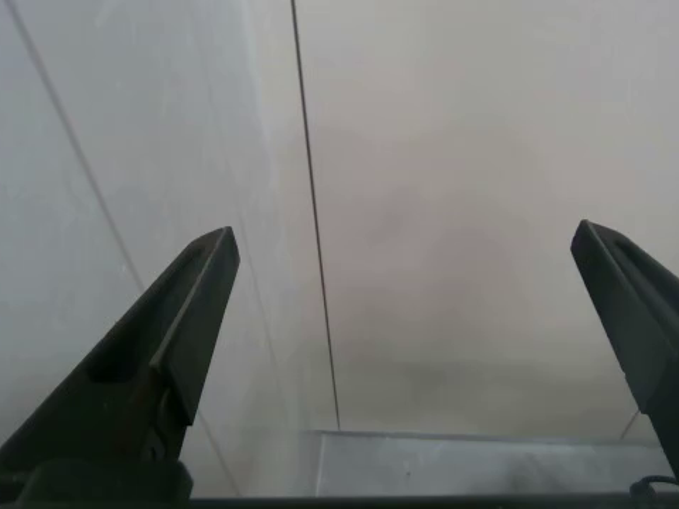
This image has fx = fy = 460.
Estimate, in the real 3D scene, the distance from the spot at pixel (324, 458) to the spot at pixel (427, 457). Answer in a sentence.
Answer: Taking depth into account, the spot at pixel (324, 458) and the spot at pixel (427, 457) are 16.5 cm apart.
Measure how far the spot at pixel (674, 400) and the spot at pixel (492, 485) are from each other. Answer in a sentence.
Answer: Taking depth into account, the spot at pixel (674, 400) and the spot at pixel (492, 485) are 72.3 cm apart.
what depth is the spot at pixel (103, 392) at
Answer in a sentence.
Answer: From the lens, the spot at pixel (103, 392) is about 7.4 cm away.
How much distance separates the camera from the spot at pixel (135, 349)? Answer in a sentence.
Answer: The camera is separated from the spot at pixel (135, 349) by 8.4 cm.
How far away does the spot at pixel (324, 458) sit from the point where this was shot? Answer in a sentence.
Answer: The camera sees the spot at pixel (324, 458) at a depth of 73.2 cm.
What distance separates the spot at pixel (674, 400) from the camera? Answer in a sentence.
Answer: The distance from the camera to the spot at pixel (674, 400) is 7.6 cm.
